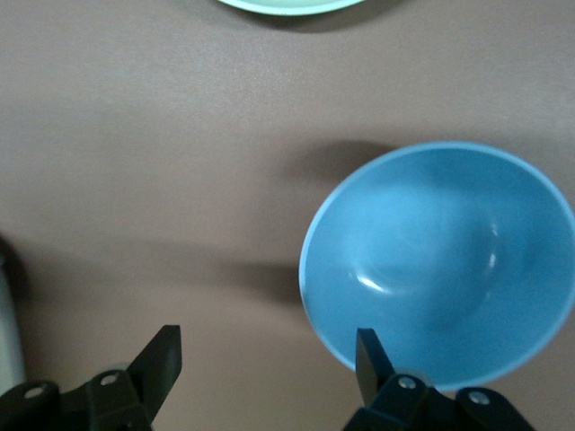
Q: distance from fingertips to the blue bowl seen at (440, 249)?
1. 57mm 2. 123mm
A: 2
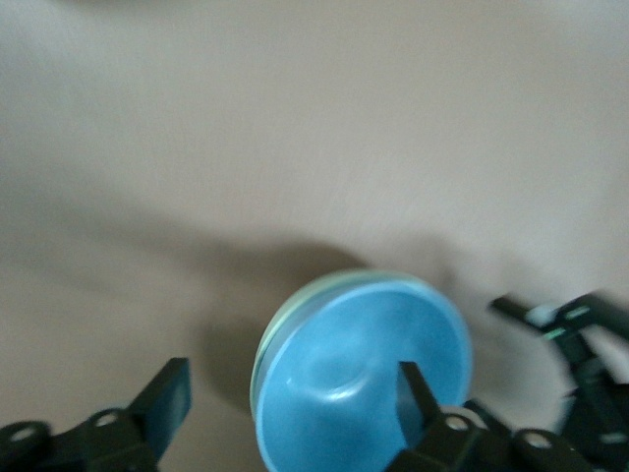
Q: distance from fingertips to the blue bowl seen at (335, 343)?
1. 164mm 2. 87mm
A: 2
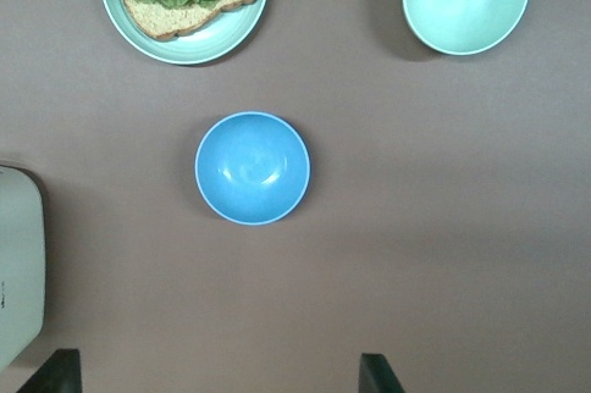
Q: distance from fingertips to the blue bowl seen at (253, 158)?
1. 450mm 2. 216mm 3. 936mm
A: 1
